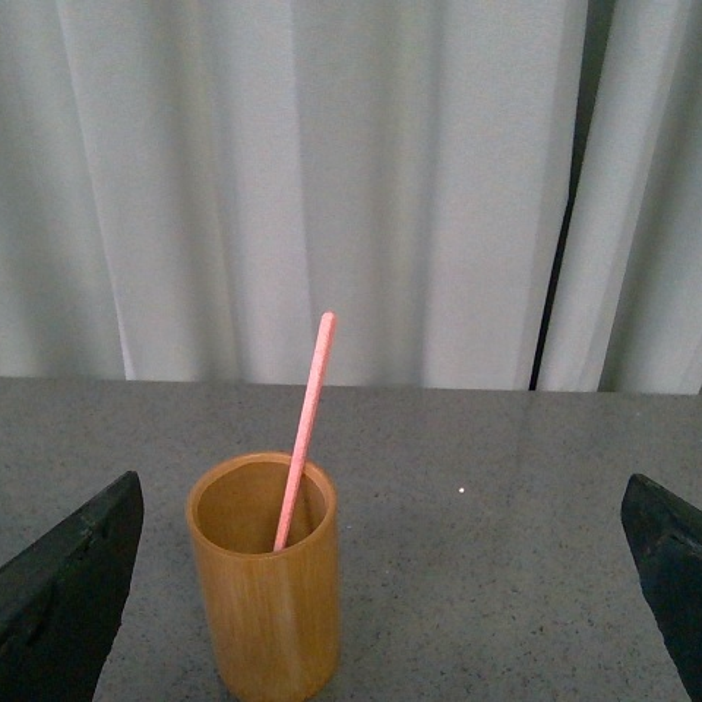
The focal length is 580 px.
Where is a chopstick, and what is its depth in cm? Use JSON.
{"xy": [302, 432], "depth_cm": 33.0}
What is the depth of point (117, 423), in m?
0.599
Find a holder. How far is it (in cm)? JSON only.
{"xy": [266, 584], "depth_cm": 28.8}
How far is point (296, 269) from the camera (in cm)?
57.9
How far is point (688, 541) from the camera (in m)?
0.082
